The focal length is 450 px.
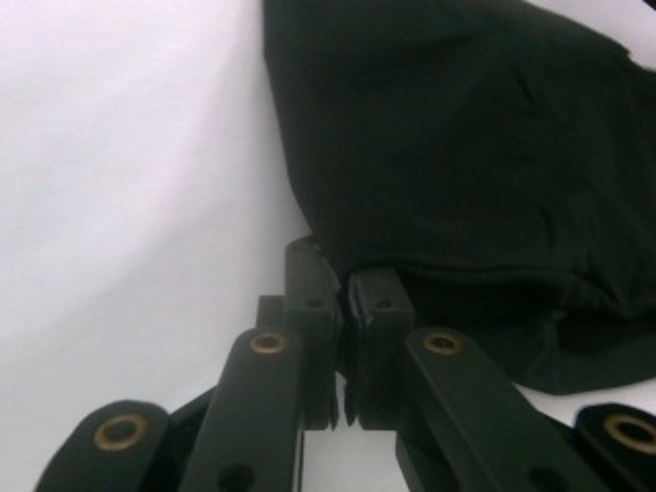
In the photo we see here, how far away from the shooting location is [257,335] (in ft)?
0.247

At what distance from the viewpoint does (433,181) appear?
188 mm

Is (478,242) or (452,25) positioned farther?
(452,25)

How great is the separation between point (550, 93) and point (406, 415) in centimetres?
21.9

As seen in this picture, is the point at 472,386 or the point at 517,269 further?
the point at 517,269

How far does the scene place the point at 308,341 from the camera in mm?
82

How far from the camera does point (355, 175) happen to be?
0.568ft

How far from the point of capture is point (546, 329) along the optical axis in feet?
0.604

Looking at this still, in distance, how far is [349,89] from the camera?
193 mm

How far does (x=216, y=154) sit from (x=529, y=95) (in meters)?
0.170

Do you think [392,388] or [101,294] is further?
[101,294]

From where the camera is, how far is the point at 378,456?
12.9 centimetres

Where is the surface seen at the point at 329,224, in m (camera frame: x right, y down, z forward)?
(0.000, -0.007, 0.144)

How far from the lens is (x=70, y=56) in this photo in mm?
144

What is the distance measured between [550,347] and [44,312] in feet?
0.580

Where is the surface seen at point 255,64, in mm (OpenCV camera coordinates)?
(-30, -73, 177)

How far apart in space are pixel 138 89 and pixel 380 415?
13.2cm
